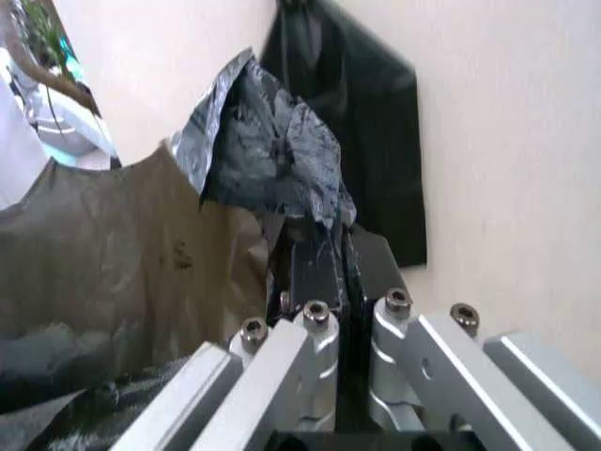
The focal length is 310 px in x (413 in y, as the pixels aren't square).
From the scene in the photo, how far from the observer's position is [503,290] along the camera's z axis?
513 millimetres

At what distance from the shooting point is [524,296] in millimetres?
503

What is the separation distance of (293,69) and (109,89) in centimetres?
45.5

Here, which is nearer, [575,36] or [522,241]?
[575,36]

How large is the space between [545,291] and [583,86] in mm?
243

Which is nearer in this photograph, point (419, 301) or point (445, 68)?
point (445, 68)

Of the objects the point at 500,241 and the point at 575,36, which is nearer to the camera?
the point at 575,36

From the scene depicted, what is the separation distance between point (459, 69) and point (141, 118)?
61.9cm

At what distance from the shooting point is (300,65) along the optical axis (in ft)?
1.525

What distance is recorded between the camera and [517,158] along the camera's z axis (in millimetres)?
426

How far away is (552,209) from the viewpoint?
436 millimetres

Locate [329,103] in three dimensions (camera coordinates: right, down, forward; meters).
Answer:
(0.050, -0.143, 0.467)

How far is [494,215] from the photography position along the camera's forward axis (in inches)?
18.51

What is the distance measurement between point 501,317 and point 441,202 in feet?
0.656

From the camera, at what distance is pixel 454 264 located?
0.528 metres

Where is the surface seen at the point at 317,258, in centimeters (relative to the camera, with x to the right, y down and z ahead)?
(0.8, 0.9, 11.2)

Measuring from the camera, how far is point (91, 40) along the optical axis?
2.068 ft

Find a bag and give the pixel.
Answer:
[272,142]
